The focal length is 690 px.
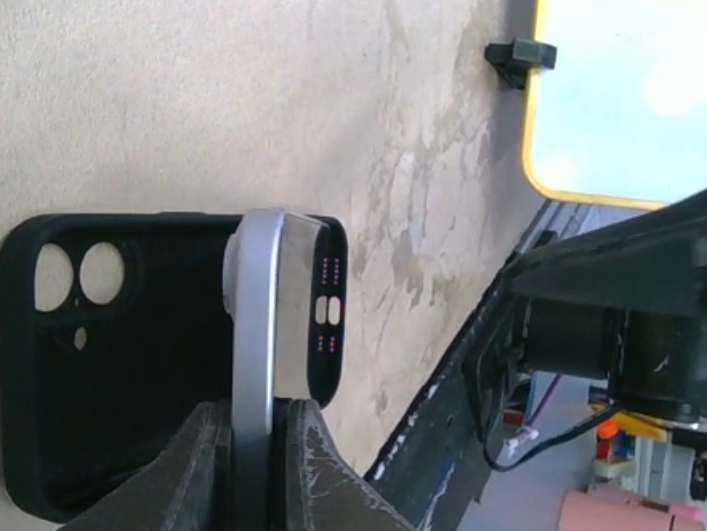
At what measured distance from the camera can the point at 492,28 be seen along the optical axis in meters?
0.44

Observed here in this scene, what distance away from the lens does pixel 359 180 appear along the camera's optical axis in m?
0.30

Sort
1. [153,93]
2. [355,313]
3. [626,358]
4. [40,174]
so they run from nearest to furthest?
[40,174] < [153,93] < [355,313] < [626,358]

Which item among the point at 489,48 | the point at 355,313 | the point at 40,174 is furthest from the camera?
the point at 489,48

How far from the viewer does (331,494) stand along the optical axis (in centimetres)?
9.0

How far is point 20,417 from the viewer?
15.7 cm

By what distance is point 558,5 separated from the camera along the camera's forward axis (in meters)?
0.44

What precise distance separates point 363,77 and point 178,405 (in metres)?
0.16

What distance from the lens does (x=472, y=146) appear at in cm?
42.7

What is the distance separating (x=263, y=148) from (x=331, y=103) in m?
0.05

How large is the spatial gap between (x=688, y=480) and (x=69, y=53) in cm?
149.3

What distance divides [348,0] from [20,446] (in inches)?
8.26

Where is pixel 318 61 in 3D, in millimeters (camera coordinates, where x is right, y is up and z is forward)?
(-14, 78, 267)

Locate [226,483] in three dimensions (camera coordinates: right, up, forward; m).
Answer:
(-0.022, -0.038, 0.116)

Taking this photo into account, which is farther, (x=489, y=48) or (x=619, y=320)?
(x=619, y=320)

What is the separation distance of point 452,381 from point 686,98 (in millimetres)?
228

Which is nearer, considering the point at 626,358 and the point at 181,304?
the point at 181,304

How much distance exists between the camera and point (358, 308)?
0.32m

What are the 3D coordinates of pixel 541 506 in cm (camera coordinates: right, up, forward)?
(17.9, -23.2, 66.7)

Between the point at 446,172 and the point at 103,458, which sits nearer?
the point at 103,458

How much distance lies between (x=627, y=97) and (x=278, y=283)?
382 millimetres

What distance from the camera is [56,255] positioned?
167 mm

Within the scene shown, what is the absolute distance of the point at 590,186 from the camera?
1.445ft
